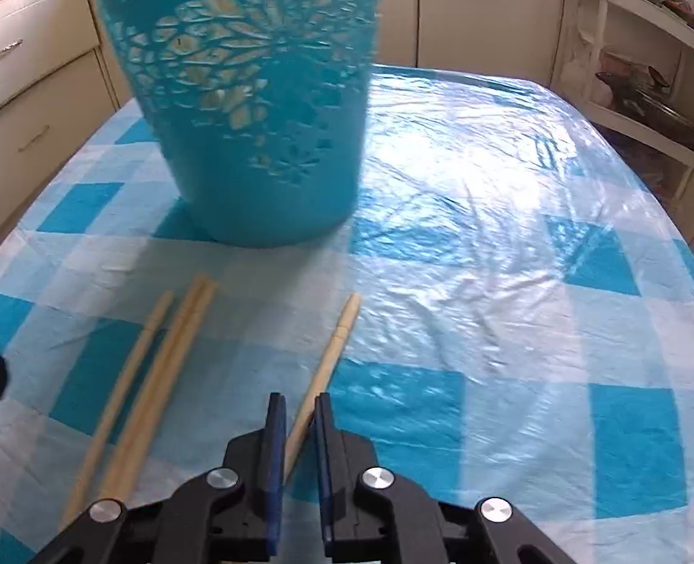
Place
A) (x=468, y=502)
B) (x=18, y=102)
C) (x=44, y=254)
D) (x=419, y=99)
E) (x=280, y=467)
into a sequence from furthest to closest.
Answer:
(x=18, y=102), (x=419, y=99), (x=44, y=254), (x=468, y=502), (x=280, y=467)

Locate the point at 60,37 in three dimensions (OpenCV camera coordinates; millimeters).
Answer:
(-880, -839, 762)

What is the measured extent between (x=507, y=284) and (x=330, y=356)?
9.0 centimetres

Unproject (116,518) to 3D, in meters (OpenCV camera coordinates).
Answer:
(-0.044, 0.046, 0.052)

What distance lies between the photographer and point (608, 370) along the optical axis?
0.133 meters

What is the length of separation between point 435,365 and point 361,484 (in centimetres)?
7.5

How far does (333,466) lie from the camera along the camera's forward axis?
8.0 centimetres

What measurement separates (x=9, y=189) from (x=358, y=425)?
1284 mm

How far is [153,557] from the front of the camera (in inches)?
1.76

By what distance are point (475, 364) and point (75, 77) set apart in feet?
4.751

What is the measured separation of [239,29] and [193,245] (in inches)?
4.60

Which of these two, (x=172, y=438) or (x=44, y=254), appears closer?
(x=172, y=438)

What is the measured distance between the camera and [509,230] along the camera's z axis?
193mm

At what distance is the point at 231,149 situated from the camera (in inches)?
5.43

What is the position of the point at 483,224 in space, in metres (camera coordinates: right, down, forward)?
(0.075, -0.032, 0.196)

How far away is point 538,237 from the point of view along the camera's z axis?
19.0 cm

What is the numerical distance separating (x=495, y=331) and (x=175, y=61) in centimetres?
16.0

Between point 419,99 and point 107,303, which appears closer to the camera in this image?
point 107,303

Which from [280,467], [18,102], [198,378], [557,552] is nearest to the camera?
[557,552]

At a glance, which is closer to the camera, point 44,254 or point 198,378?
point 198,378

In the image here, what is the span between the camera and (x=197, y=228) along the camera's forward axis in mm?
195

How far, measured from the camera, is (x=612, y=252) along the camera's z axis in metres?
0.182

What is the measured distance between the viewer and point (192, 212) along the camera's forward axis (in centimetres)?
18.1
